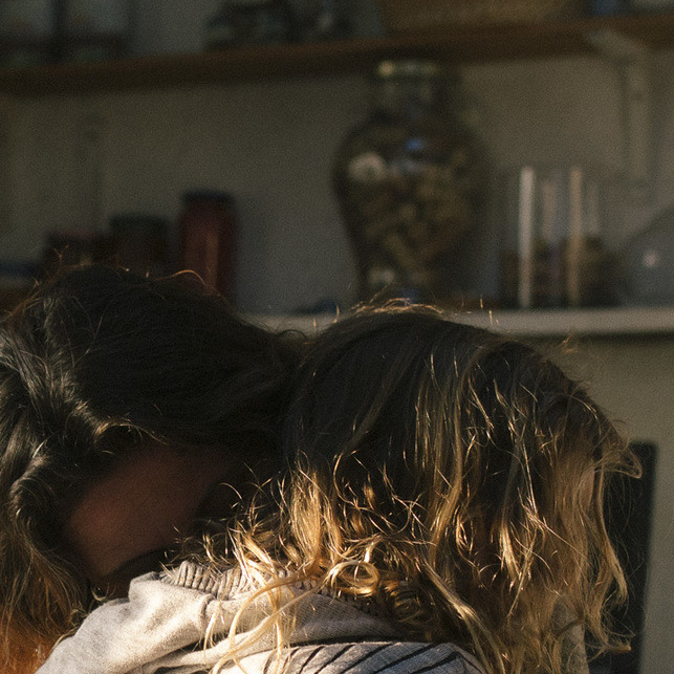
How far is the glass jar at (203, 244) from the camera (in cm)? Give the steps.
Edges: (215, 191), (210, 292)
Actual size ≈ 17.1 cm
Apparent size = √((215 − 210)² + (292 − 191)²) = 101 px
Focal length ≈ 1780 px
Distance from the camera = focal length × actual size / apparent size = 1780 × 17.1 / 101 = 301.4 cm
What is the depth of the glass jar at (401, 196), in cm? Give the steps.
Edges: (413, 60), (413, 301)
Actual size ≈ 37.3 cm
Apparent size = 301 − 60 = 241 px
Distance from the camera = focal length × actual size / apparent size = 1780 × 37.3 / 241 = 275.5 cm
